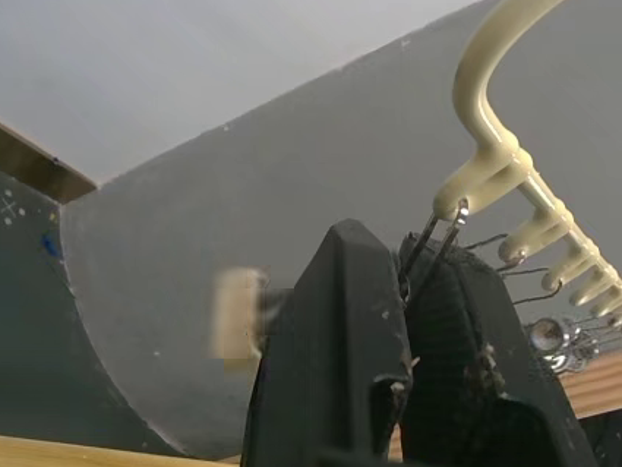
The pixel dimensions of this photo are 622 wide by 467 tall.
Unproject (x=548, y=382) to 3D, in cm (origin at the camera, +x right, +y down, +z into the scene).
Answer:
(2.8, 1.8, 6.7)

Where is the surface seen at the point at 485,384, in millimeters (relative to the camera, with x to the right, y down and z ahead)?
(20, 17, 64)

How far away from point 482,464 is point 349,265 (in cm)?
2.8

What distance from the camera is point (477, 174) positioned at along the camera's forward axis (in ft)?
0.297

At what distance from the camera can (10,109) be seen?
96.0 centimetres

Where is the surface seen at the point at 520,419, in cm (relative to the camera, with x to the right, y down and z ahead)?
(2.3, 2.1, 6.3)

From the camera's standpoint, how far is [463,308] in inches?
2.89

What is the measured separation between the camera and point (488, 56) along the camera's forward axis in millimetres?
79

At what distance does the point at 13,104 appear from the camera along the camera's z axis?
952 mm

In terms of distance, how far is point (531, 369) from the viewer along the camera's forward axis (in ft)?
0.219

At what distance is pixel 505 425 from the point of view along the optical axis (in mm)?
64

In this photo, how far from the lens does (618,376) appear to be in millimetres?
489

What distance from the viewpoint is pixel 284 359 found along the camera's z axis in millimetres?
72
